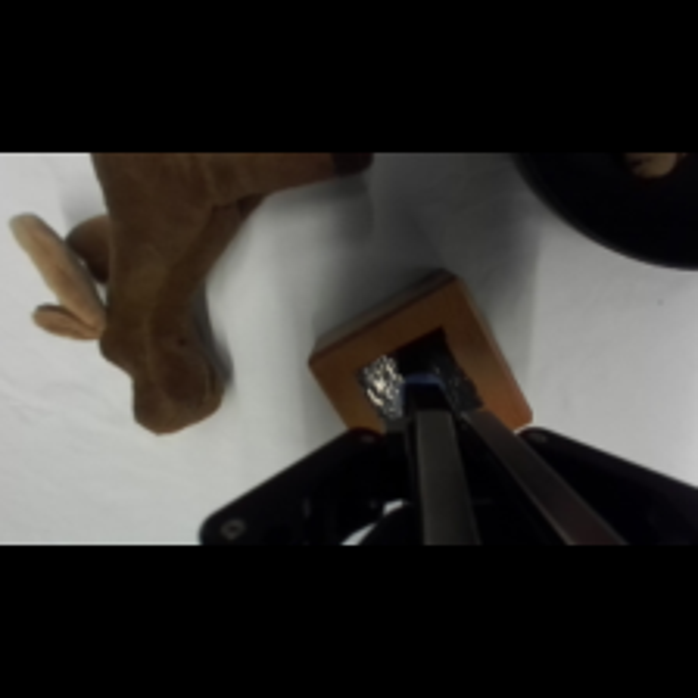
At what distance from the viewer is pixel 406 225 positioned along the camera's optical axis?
0.21 m

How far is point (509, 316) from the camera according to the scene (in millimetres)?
223

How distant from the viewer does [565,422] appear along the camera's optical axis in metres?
0.24

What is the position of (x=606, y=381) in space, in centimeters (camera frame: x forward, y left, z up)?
(23.2, -15.7, -1.7)

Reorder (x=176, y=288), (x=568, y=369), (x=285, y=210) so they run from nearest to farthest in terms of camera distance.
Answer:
(x=176, y=288) < (x=285, y=210) < (x=568, y=369)

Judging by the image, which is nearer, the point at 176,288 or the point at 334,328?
the point at 176,288

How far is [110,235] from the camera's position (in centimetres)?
17.3

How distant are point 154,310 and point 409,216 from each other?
142 millimetres

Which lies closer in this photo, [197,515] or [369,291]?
[369,291]

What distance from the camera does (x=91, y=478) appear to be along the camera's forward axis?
27.0 cm

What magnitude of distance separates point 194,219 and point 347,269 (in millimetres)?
86

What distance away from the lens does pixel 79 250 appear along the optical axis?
204 mm

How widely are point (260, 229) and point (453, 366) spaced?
0.13m

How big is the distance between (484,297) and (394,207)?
0.241ft

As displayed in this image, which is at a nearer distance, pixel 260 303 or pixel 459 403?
pixel 459 403

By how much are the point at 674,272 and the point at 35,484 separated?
439 mm

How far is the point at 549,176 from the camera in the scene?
0.609ft

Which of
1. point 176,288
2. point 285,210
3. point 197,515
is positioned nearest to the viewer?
point 176,288

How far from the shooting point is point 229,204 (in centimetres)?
17.0

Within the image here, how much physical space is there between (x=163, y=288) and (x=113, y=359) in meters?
0.05

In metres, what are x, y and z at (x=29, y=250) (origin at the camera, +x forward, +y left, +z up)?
(0.170, 0.144, 0.046)

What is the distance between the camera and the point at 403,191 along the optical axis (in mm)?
205

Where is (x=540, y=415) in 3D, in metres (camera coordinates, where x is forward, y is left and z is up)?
(0.241, -0.121, -0.040)
